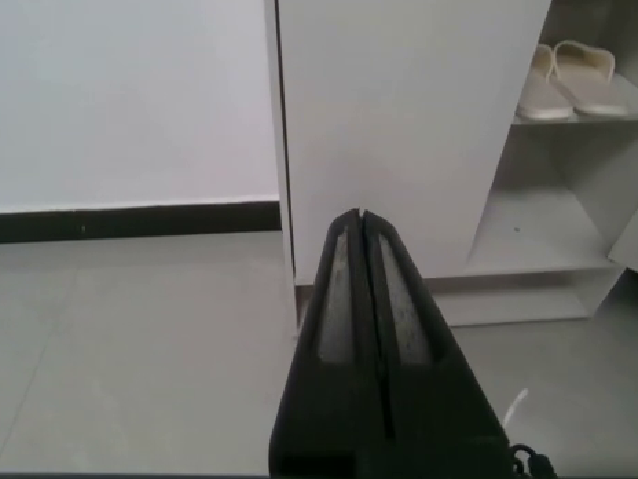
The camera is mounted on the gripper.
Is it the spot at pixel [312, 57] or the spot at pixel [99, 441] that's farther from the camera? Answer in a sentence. The more distant is the spot at pixel [99, 441].
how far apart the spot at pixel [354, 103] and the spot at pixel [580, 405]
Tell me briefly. About 53.6 cm apart.
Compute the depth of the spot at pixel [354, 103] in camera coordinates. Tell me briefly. Approximately 42.9 cm.
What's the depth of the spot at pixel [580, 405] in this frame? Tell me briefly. Approximately 62.8 cm.
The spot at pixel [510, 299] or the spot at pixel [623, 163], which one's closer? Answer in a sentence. It looks like the spot at pixel [623, 163] is nearer.
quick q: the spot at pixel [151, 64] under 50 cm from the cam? nope
